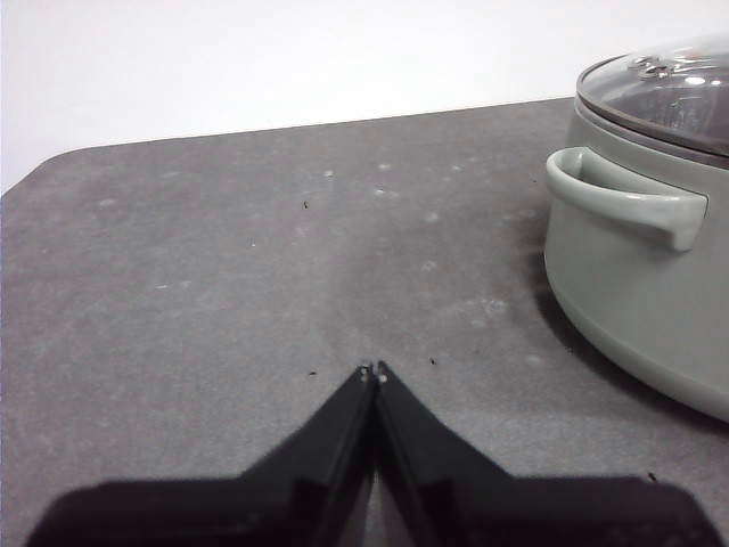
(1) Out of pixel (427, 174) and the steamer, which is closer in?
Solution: The steamer
